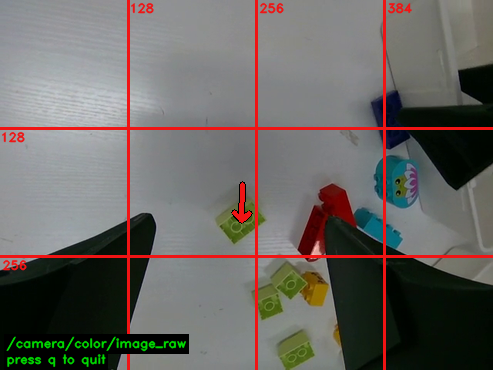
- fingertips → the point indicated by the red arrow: 0.19 m.
